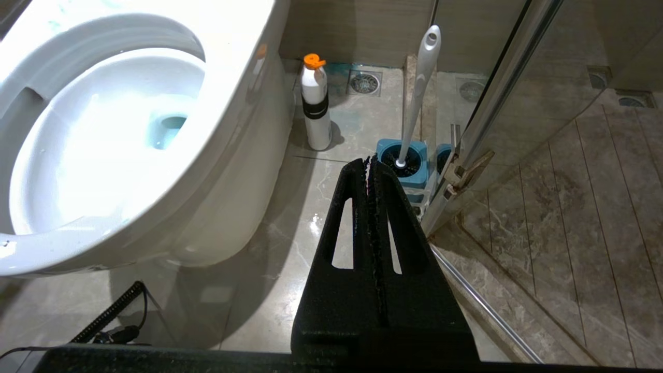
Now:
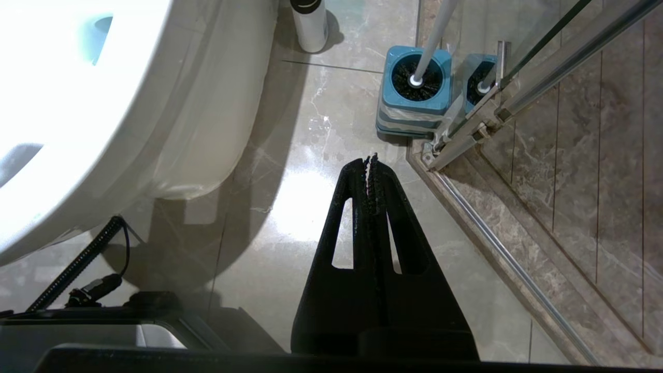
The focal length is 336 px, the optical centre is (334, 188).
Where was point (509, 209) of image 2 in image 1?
[492, 274]
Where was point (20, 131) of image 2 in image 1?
[96, 190]
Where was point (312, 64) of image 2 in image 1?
[318, 159]
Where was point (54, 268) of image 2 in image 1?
[69, 333]
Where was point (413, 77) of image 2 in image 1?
[398, 161]
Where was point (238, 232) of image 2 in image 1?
[247, 297]
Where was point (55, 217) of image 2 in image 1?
[136, 225]
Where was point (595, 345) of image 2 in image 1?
out of view
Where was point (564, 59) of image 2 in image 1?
[484, 125]
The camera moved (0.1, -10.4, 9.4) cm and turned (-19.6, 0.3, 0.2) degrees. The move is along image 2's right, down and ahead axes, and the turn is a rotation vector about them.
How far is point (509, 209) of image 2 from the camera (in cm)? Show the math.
In image 1: (492, 274)
Lens distortion: small
Without the rotation = (492, 274) rotated by (19.6, -0.3, -0.2) degrees = (486, 157)
Disparity in y = 157 - 209 = -52 px
Pixels from centre = 157 - 188 = -31 px
Depth = (focal length · move down - pixels from centre · move ahead) / disparity = (336 · (-10.4) - (-31) · 9.4) / (-52) = (-3494.4 - (-291.4)) / (-52) = -3203 / (-52) = 61.6 cm
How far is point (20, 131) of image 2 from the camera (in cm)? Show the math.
In image 1: (96, 190)
Lens distortion: small
Without the rotation = (96, 190) rotated by (19.6, -0.3, -0.2) degrees = (79, 71)
Disparity in y = 71 - 131 = -60 px
Pixels from centre = 71 - 188 = -117 px
Depth = (focal length · move down - pixels from centre · move ahead) / disparity = (336 · (-10.4) - (-117) · 9.4) / (-60) = (-3494.4 - (-1099.8)) / (-60) = -2394.6 / (-60) = 39.9 cm
